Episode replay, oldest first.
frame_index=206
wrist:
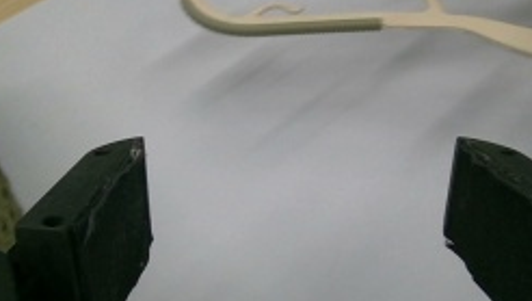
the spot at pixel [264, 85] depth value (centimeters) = 31
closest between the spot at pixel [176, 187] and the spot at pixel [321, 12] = spot at pixel [176, 187]
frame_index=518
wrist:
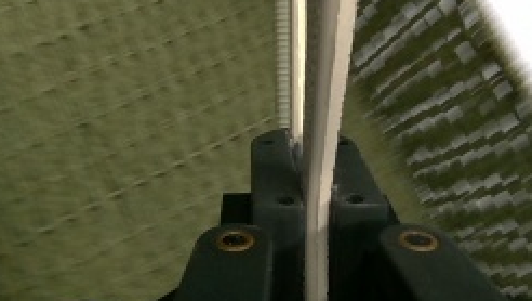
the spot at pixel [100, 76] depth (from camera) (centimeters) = 28
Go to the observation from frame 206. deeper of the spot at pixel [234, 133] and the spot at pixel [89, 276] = spot at pixel [234, 133]
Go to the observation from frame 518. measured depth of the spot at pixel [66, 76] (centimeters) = 28
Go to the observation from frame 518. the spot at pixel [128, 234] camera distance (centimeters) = 26
